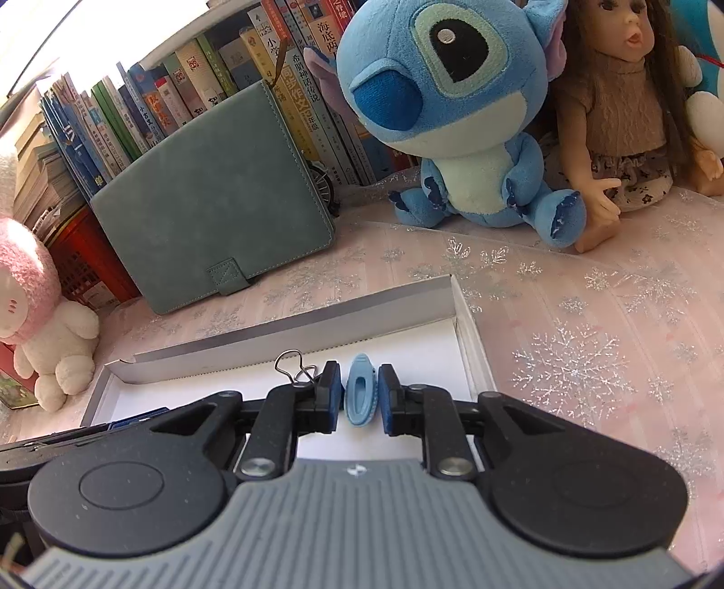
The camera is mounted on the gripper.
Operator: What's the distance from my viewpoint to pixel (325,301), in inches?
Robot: ~9.8in
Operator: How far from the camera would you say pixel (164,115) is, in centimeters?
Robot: ~27.8cm
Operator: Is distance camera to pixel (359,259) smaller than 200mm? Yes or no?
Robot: No
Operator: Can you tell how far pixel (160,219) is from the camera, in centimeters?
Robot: ~26.6cm
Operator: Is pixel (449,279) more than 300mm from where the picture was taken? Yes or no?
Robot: No
